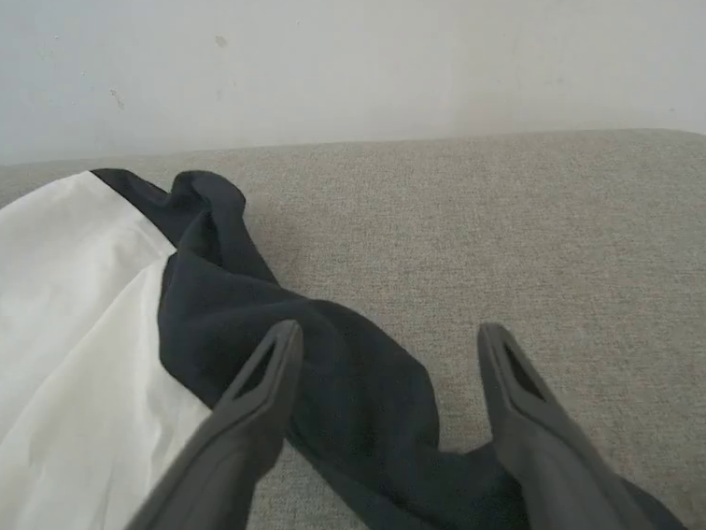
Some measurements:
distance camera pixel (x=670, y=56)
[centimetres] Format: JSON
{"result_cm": 40.2}

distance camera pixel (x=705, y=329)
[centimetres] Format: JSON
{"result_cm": 20.1}

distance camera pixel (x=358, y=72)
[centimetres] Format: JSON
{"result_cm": 44.4}

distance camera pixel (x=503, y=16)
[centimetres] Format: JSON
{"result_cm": 39.4}

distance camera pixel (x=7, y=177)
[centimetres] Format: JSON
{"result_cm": 38.2}

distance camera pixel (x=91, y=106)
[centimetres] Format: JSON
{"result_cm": 49.6}

